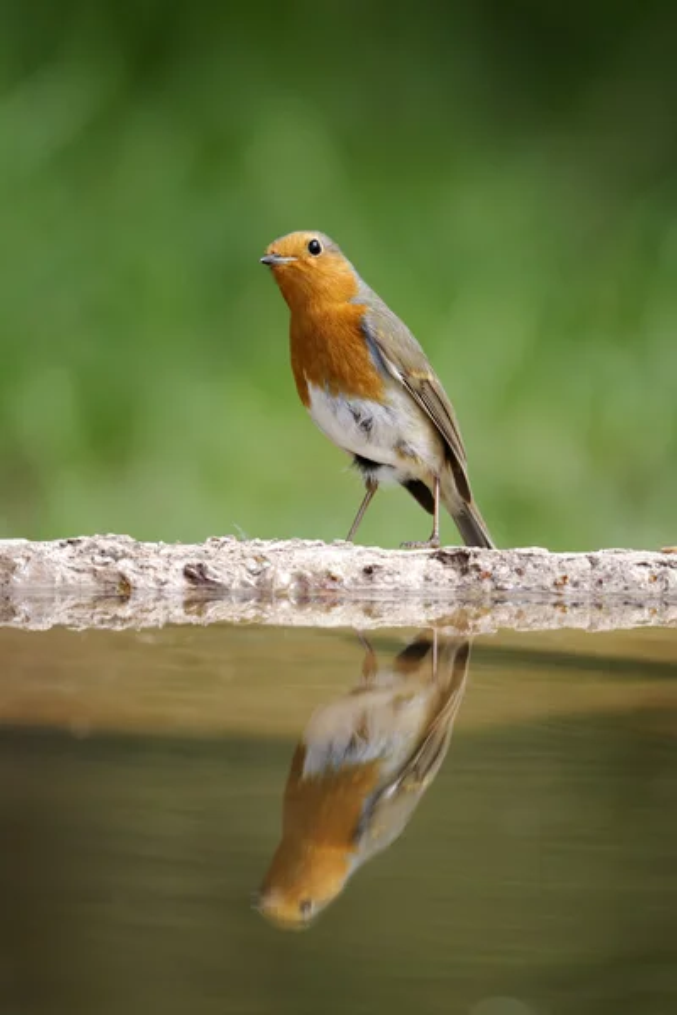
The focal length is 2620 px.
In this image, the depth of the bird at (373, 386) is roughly 94 centimeters.
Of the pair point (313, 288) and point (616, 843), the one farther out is point (313, 288).
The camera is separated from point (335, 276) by 97 centimeters.
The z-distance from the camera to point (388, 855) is 49 centimeters.
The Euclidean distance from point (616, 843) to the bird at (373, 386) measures 46 centimeters.
